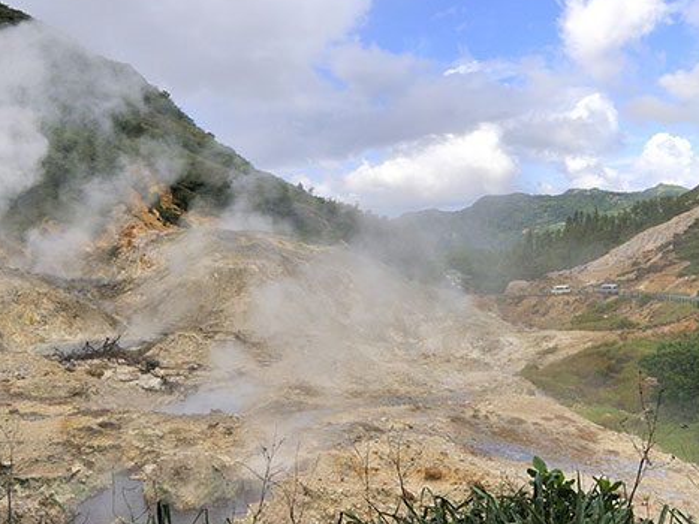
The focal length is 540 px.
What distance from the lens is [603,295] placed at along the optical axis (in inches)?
2158

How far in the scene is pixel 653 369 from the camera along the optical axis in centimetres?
2329

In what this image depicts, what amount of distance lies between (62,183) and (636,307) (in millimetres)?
46562

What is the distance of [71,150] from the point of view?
135 feet

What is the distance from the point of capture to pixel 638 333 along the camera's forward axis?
34247 mm

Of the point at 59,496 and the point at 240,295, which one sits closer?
the point at 59,496

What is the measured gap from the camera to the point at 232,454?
1546cm

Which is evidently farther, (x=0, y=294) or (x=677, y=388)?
(x=0, y=294)

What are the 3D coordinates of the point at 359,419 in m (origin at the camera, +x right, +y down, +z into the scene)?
(0.29, 5.65, 20.15)

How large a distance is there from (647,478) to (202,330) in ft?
67.3

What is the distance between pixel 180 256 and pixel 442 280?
4210 cm

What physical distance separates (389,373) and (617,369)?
11296mm

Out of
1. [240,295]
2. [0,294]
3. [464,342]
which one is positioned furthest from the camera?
[464,342]

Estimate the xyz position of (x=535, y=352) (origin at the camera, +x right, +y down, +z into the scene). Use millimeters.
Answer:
(11665, 5644, 36079)

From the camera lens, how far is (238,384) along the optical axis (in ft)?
78.7

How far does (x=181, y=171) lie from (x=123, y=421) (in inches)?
1472

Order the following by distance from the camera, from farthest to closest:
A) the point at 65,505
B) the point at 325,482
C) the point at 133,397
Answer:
the point at 133,397 > the point at 325,482 > the point at 65,505

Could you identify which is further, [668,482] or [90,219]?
[90,219]

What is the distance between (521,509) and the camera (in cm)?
391

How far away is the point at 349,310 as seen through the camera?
3903 centimetres

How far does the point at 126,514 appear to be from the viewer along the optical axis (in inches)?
488

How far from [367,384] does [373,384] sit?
1.04 feet

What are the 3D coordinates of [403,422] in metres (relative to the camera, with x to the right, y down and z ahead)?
(1.86, 5.77, 20.36)
